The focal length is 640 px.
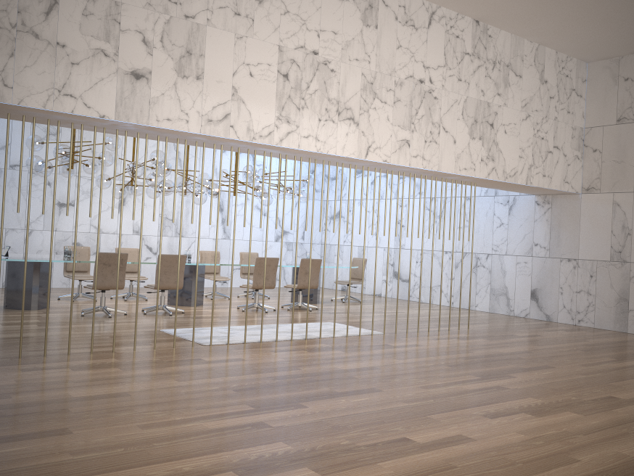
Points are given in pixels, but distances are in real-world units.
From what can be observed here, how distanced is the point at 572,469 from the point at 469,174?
22.0ft

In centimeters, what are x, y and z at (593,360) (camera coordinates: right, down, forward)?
(352, 157, 821)

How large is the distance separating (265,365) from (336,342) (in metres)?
1.99

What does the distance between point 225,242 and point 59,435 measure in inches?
495

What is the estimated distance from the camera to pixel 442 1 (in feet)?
31.2

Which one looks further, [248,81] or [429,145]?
[429,145]

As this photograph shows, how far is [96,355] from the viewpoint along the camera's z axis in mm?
6894

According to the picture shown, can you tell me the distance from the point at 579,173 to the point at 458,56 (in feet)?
12.6

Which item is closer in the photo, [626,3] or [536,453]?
[536,453]

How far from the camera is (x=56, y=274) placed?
14166mm

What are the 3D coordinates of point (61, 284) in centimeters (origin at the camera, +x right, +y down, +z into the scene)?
(-565, 103, 1423)

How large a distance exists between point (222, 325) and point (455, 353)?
3510 mm

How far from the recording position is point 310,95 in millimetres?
8297

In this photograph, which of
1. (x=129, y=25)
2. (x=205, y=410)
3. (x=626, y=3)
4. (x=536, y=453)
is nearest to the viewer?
(x=536, y=453)

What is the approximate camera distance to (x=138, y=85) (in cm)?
691

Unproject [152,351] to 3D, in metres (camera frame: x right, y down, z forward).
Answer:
(-1.85, 1.28, 7.27)

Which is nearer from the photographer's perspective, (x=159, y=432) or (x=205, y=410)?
(x=159, y=432)

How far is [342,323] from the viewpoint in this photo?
10680 millimetres

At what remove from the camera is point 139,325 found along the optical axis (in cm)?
922

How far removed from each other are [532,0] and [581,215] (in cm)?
458

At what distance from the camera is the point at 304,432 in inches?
178

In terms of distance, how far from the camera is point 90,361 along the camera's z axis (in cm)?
654

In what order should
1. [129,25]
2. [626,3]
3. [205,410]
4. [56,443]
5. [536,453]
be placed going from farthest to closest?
1. [626,3]
2. [129,25]
3. [205,410]
4. [536,453]
5. [56,443]
